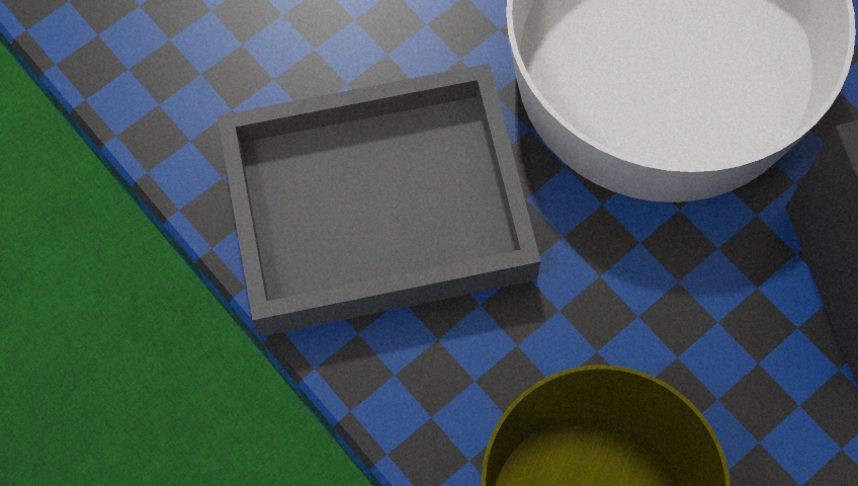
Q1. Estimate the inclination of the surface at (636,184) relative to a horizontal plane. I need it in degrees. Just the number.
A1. 81

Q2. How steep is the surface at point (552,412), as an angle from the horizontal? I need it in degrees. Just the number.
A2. 84

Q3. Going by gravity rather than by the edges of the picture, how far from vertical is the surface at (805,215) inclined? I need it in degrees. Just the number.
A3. 0

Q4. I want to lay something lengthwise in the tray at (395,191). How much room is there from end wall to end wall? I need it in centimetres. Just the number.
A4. 8

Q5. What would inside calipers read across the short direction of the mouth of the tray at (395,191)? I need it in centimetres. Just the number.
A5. 6

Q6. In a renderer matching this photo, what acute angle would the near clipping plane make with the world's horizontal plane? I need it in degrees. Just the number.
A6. 21

